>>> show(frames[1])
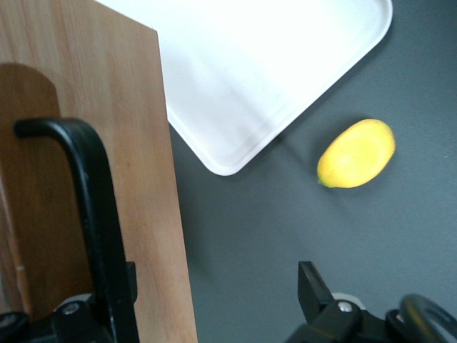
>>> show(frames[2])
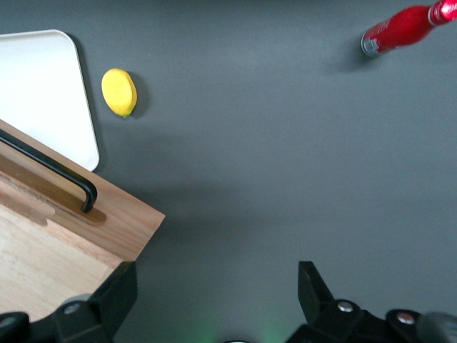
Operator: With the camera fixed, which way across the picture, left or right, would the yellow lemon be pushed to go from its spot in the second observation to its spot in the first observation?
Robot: right
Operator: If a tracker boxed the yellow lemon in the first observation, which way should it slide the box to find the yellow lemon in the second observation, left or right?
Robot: left
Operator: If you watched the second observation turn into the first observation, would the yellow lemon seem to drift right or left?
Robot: right
